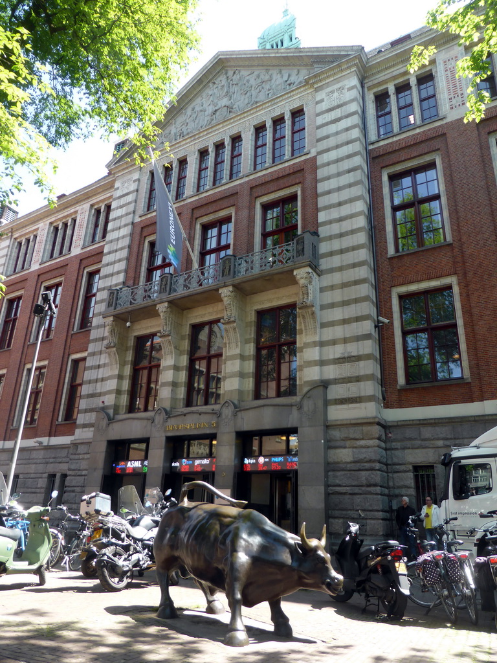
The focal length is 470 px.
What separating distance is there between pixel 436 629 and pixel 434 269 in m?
12.0

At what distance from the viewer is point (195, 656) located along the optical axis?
485 cm

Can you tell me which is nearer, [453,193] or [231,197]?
[453,193]

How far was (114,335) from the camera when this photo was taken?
72.4 ft

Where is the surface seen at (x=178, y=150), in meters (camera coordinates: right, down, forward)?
(-3.75, -9.67, 25.08)

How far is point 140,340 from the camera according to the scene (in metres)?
22.4

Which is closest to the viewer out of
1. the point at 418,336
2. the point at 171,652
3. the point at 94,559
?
the point at 171,652

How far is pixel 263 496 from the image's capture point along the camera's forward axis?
55.8 ft

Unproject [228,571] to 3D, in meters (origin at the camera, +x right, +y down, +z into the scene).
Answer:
(-0.23, 2.72, 5.32)

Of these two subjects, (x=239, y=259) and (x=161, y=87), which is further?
(x=239, y=259)

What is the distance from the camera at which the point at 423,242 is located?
17188 mm

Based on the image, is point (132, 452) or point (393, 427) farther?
point (132, 452)

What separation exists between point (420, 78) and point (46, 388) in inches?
940

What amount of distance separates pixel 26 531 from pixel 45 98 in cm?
1214

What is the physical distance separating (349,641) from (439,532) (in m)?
5.33

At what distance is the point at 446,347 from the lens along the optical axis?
1570 centimetres

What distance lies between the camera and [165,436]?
62.3ft

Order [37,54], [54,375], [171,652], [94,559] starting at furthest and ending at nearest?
[54,375]
[37,54]
[94,559]
[171,652]

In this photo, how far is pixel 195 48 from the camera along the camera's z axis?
15.9 m

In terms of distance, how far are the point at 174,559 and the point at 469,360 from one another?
11958mm

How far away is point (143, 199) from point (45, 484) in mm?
15733

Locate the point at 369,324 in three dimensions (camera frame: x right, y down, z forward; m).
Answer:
(4.13, -0.25, 16.03)

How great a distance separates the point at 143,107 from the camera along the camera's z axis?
48.0ft
